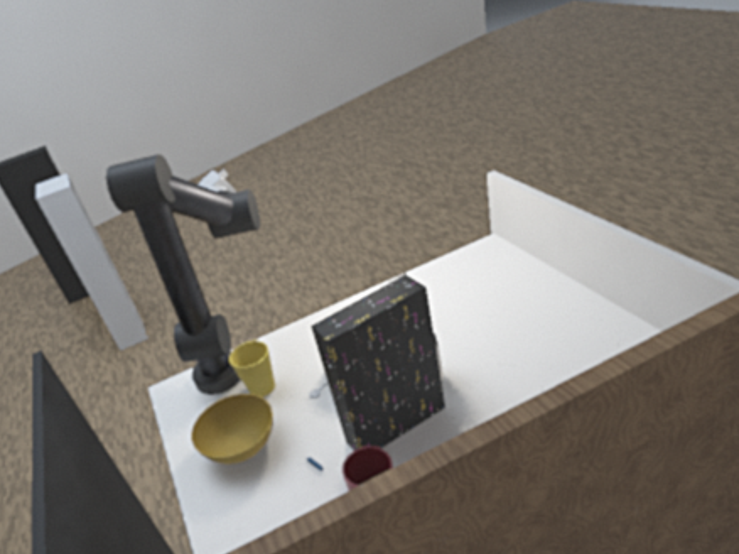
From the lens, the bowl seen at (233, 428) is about 119 centimeters away.
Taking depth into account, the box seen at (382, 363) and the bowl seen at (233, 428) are 38 centimeters apart.
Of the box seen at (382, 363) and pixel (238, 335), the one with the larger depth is pixel (238, 335).
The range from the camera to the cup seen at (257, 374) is 122 centimeters.
